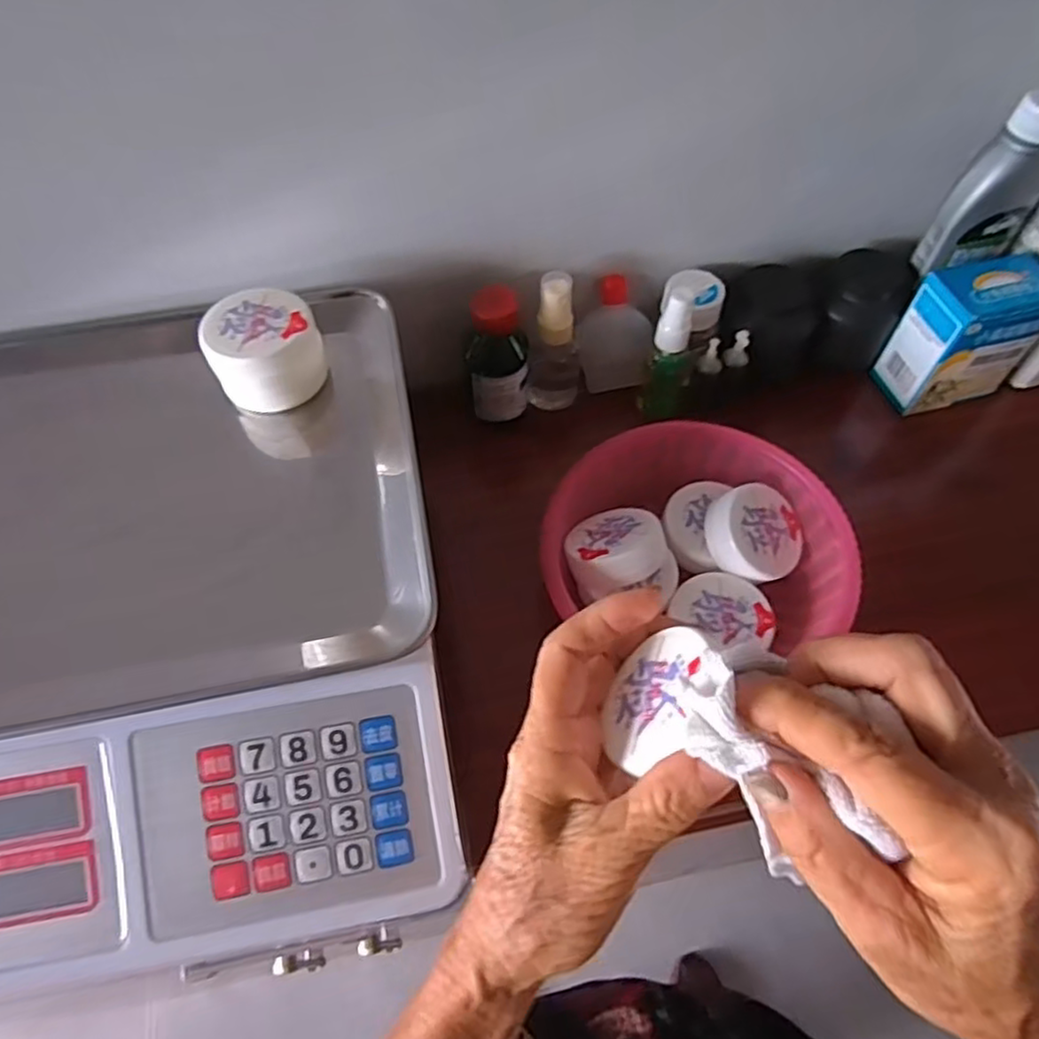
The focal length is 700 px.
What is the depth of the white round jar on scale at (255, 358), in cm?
38.0
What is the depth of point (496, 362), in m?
0.439
